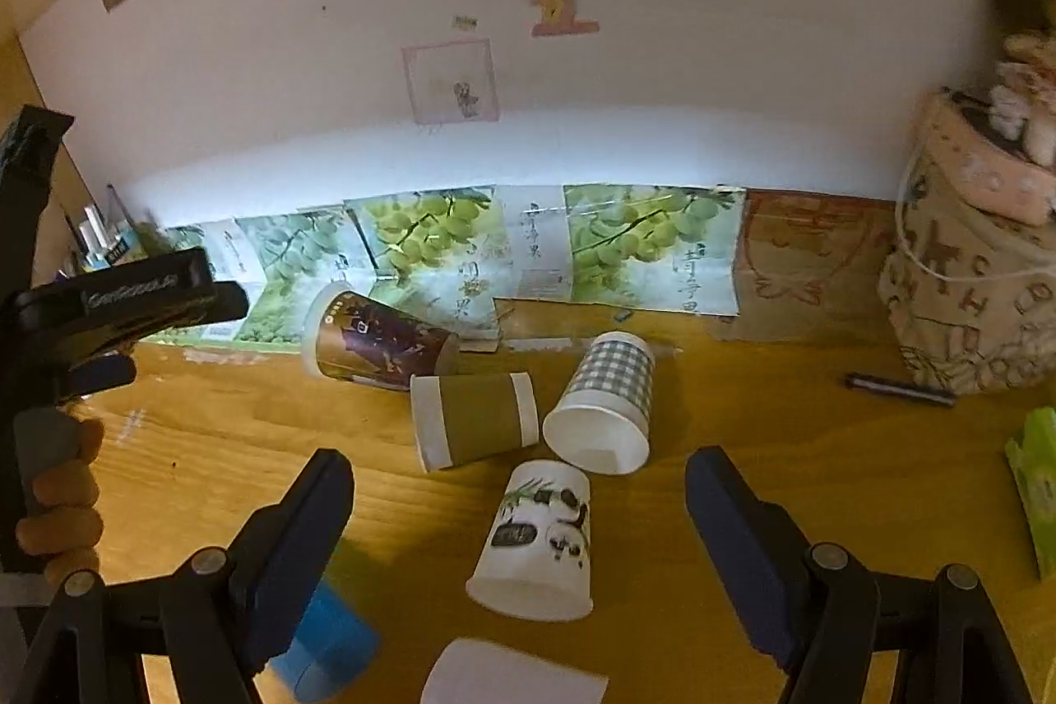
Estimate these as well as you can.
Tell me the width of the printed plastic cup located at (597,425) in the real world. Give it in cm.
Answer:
5.9 cm or so.
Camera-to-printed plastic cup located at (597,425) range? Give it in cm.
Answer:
Roughly 31.7 cm.
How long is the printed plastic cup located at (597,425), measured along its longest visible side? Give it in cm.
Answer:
Approximately 9.8 cm.
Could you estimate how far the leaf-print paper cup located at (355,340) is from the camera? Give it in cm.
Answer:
Looks like 37.7 cm.
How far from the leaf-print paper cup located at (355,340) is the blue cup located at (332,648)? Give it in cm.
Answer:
Straight line: 22.7 cm.
